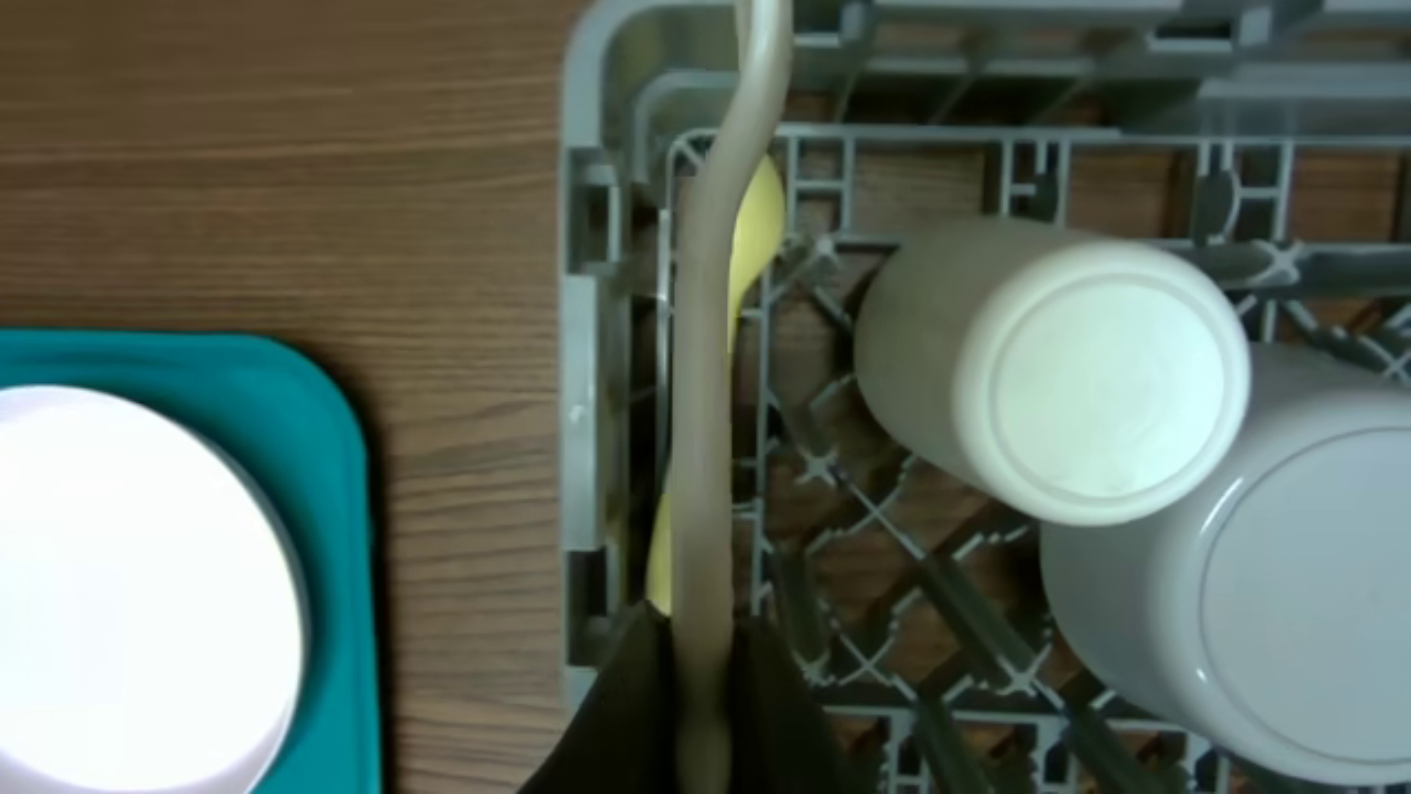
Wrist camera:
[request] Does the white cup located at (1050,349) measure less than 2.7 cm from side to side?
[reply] no
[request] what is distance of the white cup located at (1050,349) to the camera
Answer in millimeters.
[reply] The camera is 138 mm from the white cup located at (1050,349).
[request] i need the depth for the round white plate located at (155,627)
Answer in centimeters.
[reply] Approximately 28.4 cm.
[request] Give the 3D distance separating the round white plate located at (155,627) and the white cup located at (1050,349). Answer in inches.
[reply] roughly 13.3 in
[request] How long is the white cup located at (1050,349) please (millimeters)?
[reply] around 100 mm
